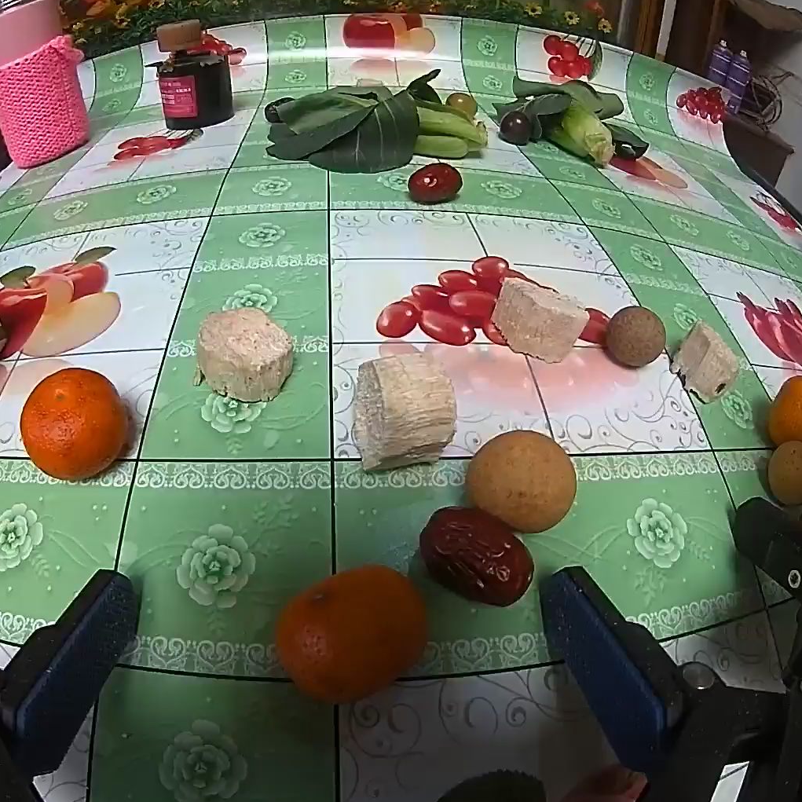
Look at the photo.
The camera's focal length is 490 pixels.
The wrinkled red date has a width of 2.0 centimetres.
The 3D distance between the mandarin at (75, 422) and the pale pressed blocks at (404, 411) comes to 8.6 centimetres.
